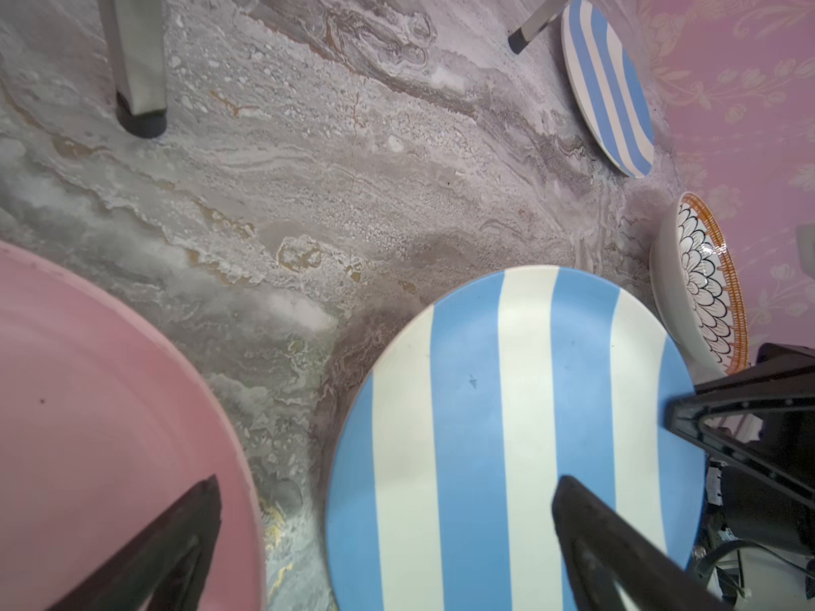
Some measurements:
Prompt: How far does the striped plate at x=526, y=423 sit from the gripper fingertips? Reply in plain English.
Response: 10.2 cm.

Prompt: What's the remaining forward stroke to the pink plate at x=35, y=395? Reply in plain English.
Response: About 1.8 cm, forward only.

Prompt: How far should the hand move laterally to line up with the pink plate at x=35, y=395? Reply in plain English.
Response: Just about 10.7 cm to the left.

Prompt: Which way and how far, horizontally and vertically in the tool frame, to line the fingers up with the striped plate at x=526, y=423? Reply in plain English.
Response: It's 6.9 cm to the right and 4.0 cm down.

